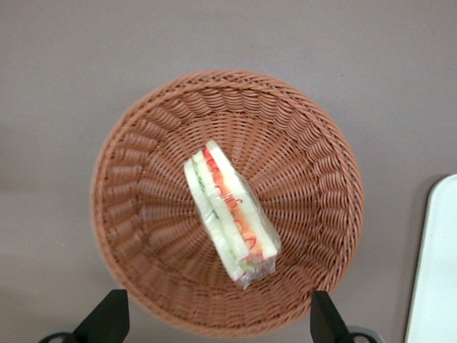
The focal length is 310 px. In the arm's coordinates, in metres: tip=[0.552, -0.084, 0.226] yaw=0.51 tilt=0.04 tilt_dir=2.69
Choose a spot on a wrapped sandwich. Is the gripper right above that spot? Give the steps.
Wrapped sandwich: at (231, 211)
Going straight down, the gripper lands at: (233, 240)
Gap right in the image ≈ -0.002 m
Gap up in the image ≈ 0.021 m
Image right, in the arm's axes = (cos(yaw), sin(yaw)) = (cos(0.51), sin(0.51)) = (0.873, 0.488)
Image up, in the arm's axes = (-sin(yaw), cos(yaw)) = (-0.488, 0.873)
Move = gap right · image right + gap up · image up = -0.002 · (0.873, 0.488) + 0.021 · (-0.488, 0.873) = (-0.012, 0.017) m
Target = tip + move = (0.552, -0.084) + (-0.012, 0.017) = (0.540, -0.067) m
Distance to move = √((-0.012)² + 0.017²) = 0.021 m
Lined up (within 0.02 m)? 0.021 ≥ 0.02, so no
